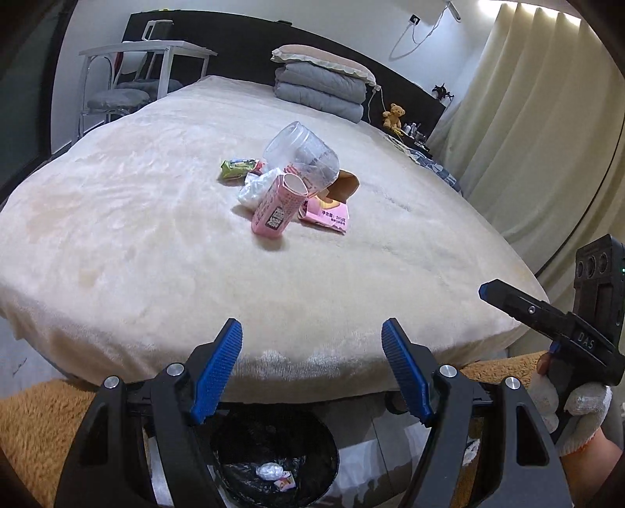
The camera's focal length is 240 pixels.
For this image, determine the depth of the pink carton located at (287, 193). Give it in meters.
0.20 meters

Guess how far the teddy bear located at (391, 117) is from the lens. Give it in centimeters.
181 centimeters

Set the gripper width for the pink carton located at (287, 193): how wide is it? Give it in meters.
0.03 meters

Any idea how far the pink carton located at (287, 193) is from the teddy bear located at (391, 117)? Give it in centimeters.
215 centimeters

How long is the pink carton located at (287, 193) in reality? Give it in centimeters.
7 centimeters

